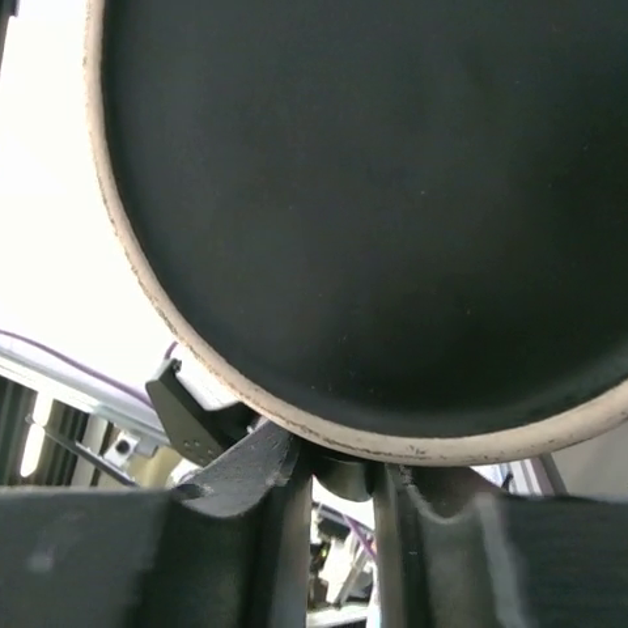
Query: Which way is the unidentifiable pale-rimmed dish at (438,196) from the fingertips, left or right, and how far? Tell me briefly.
Result: From here, 0.7 inches to the right.
